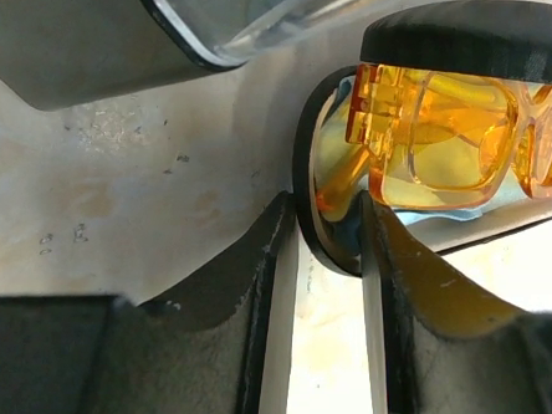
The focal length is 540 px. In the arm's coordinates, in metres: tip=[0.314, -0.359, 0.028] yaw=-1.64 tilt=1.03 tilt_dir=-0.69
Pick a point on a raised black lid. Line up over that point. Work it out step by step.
Raised black lid: at (538, 46)
Spot straight below the gripper: (328, 205)
Offset right in the image: about 0.000 m
Offset up in the image: about 0.040 m
Image right, in the arm's axes = (cos(yaw), sin(yaw)) = (cos(-1.64), sin(-1.64)) = (-0.069, -0.998)
Image up, in the arm's axes = (-sin(yaw), cos(yaw)) = (0.998, -0.069)
Move = offset right * image right + offset up * image up = 0.000 * (-0.069, -0.998) + 0.040 * (0.998, -0.069) = (0.040, -0.003) m
New position = tip + move = (0.314, -0.359) + (0.040, -0.003) = (0.354, -0.362) m
Distance to move = sqrt(0.040^2 + (-0.003)^2) = 0.040 m
Lined up to begin with (within 0.02 m)? 0.040 >= 0.02, so no
